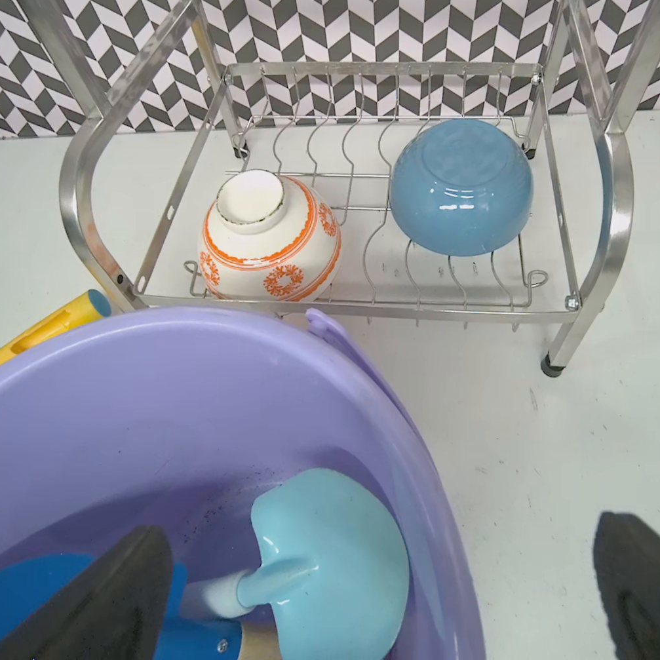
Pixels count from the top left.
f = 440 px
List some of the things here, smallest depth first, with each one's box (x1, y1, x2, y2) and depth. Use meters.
1. white orange patterned bowl: [199, 170, 341, 301]; 0.294 m
2. blue bowl: [390, 119, 532, 256]; 0.311 m

